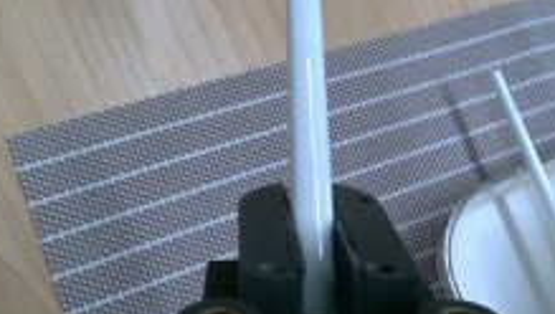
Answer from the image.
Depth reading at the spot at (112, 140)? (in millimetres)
193 millimeters

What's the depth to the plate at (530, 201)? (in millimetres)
229 millimeters

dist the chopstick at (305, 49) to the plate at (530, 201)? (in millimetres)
160 millimeters

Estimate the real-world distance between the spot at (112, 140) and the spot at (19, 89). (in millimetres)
36 millimeters

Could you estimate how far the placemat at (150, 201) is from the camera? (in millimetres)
191 millimeters

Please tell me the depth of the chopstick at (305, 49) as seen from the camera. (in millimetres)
110 millimeters

